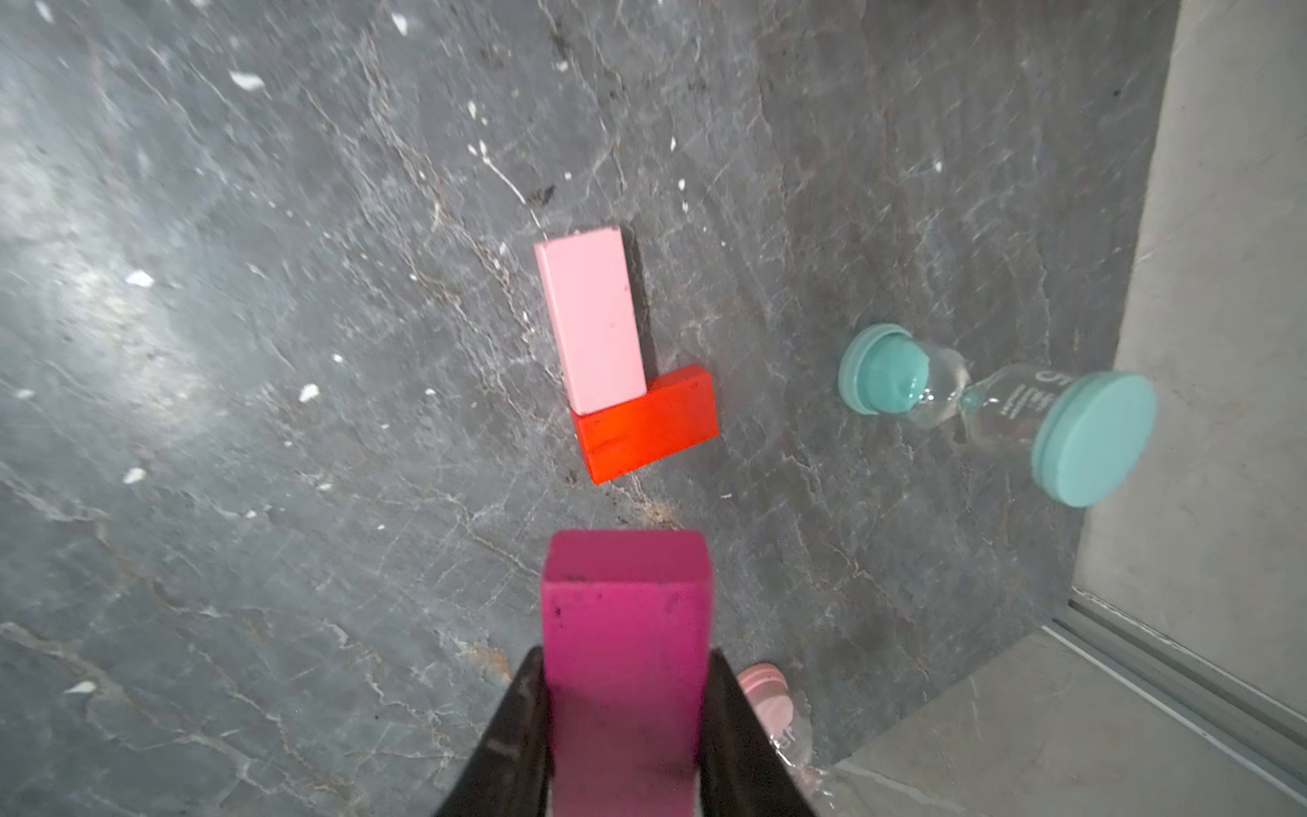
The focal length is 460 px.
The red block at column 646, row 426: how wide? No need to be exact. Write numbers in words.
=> three centimetres
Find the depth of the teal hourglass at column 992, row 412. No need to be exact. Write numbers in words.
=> seventeen centimetres
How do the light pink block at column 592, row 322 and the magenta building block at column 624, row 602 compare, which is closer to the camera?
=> the magenta building block
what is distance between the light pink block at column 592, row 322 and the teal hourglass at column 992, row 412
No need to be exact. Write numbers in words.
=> fifteen centimetres
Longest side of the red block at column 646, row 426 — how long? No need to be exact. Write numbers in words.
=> six centimetres
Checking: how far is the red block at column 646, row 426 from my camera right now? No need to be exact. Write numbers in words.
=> nineteen centimetres
